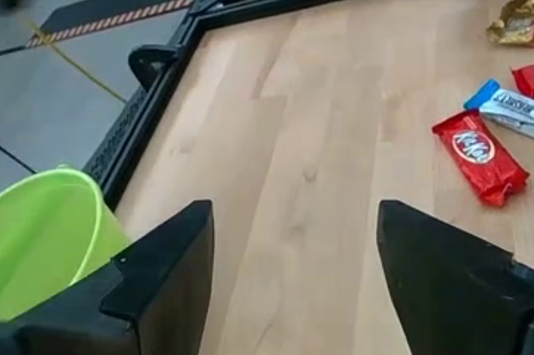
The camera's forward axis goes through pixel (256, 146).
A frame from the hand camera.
Q: Using a camera-centered coordinate system with x right, y down, z forward, where is the candy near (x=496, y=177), in centimeters?
A: (16.1, 2.1, 31.8)
